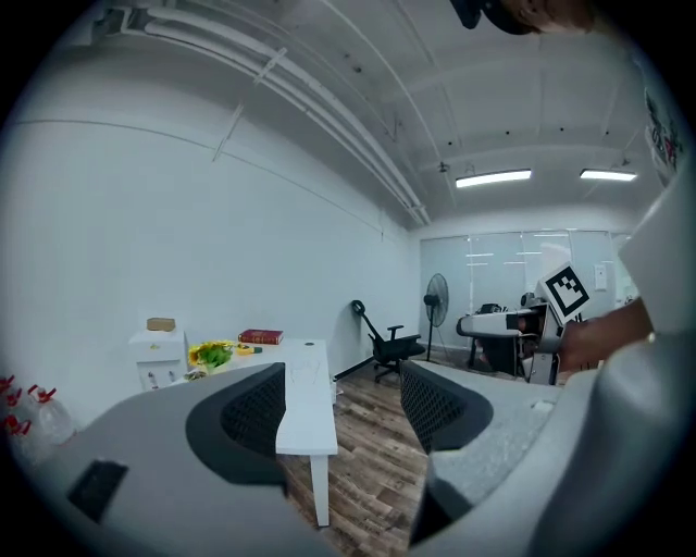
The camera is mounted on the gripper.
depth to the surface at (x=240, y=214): 113 centimetres
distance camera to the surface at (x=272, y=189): 133 centimetres
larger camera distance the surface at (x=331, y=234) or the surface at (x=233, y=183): the surface at (x=331, y=234)
